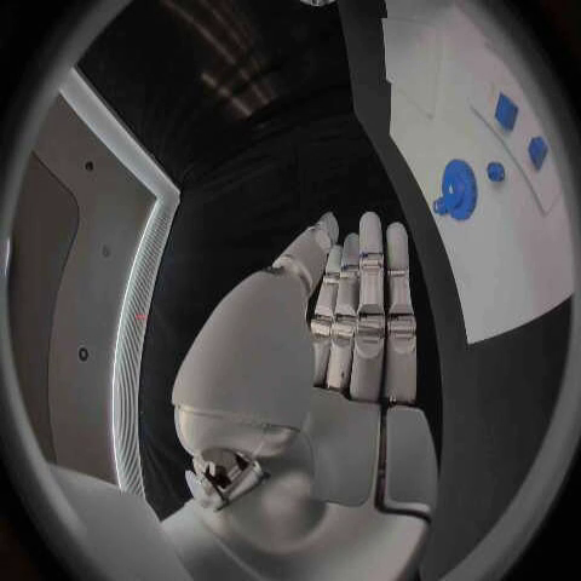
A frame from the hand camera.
(1) Checking: how far is the point at (274, 114) from my camera right now?
Solution: The point at (274, 114) sits about 96.1cm away.
(2) Checking: how far is the point at (268, 130) from my camera right now?
Solution: The point at (268, 130) sits about 106.7cm away.
(3) Checking: how far is the point at (275, 220) from my camera right now?
Solution: The point at (275, 220) sits about 87.9cm away.
(4) Checking: how far is the point at (378, 167) from my camera right now?
Solution: The point at (378, 167) sits about 71.9cm away.
(5) Checking: how far is the point at (294, 109) from my camera right now?
Solution: The point at (294, 109) sits about 91.9cm away.
(6) Checking: how far is the point at (237, 131) from my camera right now?
Solution: The point at (237, 131) sits about 108.3cm away.
